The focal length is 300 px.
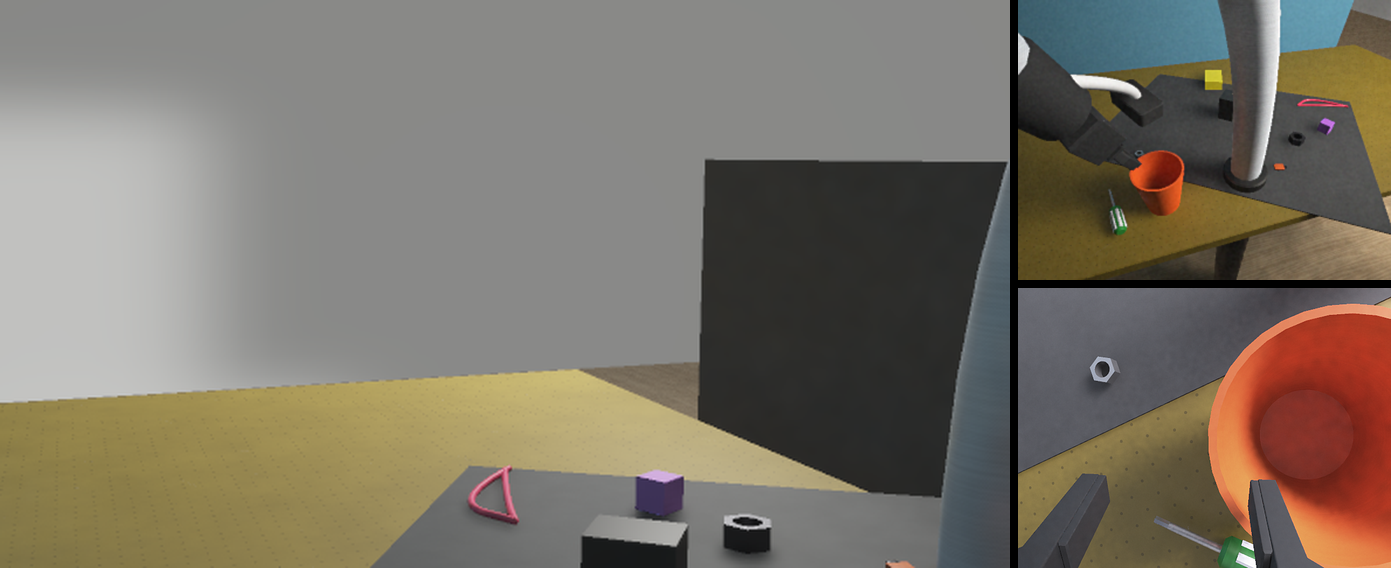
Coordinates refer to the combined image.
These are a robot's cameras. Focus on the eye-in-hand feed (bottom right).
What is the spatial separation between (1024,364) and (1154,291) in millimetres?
111

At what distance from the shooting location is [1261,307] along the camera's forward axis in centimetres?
18.7

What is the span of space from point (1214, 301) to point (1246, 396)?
95 mm

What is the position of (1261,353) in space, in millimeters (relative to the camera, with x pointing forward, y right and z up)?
(105, 20, 26)

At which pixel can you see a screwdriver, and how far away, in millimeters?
(1228, 552), 174 millimeters

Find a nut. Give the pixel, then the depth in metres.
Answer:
(1099, 367), 0.205 metres

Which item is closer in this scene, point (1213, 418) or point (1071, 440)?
point (1213, 418)

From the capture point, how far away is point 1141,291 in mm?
203

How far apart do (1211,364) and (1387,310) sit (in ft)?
0.374

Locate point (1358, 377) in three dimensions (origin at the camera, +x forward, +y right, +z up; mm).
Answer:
(139, 71, 23)

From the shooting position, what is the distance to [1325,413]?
0.179 meters

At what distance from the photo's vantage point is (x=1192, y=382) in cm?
19.6

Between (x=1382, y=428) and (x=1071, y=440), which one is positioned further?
(x=1071, y=440)

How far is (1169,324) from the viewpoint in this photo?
0.654 feet

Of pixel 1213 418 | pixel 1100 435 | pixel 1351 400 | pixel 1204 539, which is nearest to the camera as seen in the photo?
pixel 1213 418

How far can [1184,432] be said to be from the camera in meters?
0.200

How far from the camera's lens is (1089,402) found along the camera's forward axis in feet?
0.692

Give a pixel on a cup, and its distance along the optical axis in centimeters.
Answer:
(1314, 430), 18.0 centimeters

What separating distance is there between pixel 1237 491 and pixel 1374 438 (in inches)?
3.43

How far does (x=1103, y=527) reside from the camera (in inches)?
8.33
